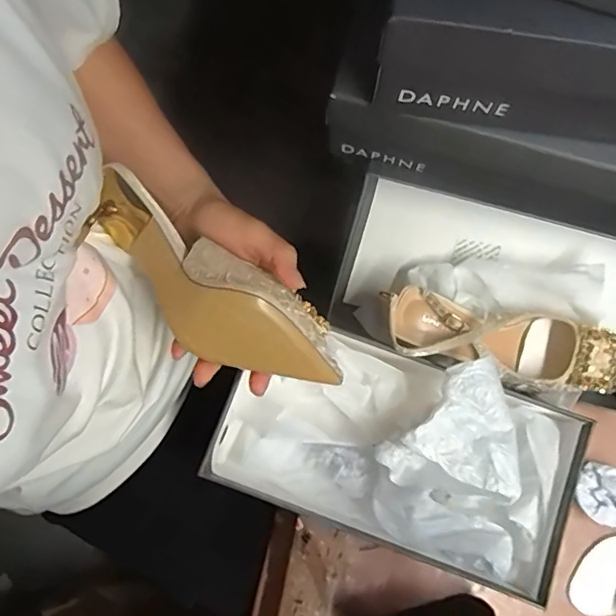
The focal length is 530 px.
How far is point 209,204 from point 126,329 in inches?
4.36

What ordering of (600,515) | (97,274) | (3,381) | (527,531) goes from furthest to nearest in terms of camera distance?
(600,515), (527,531), (97,274), (3,381)

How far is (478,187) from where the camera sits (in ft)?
1.47

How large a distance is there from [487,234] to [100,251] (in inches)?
12.86

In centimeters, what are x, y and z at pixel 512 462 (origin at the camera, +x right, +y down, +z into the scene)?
(16.0, 12.1, 41.5)

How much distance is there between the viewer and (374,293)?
20.82 inches

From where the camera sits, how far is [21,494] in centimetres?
43.2

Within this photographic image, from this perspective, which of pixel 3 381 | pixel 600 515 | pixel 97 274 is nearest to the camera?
pixel 3 381

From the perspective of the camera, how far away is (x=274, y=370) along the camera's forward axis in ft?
1.28

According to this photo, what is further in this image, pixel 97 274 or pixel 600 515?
pixel 600 515

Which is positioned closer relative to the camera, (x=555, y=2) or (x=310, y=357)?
(x=555, y=2)

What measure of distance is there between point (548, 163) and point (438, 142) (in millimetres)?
82

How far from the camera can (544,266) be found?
1.516 feet

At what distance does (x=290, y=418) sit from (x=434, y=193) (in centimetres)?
23.4

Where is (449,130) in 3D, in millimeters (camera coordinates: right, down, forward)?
(104, -130, 392)

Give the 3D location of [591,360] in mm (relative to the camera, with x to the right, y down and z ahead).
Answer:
(247, 46, 464)

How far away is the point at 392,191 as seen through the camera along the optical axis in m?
0.47

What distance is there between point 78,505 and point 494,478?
0.36 meters

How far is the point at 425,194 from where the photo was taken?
1.532ft

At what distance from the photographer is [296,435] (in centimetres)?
46.2

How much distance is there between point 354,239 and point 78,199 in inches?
10.53

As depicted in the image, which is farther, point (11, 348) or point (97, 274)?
point (97, 274)

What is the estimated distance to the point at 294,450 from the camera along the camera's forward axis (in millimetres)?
511
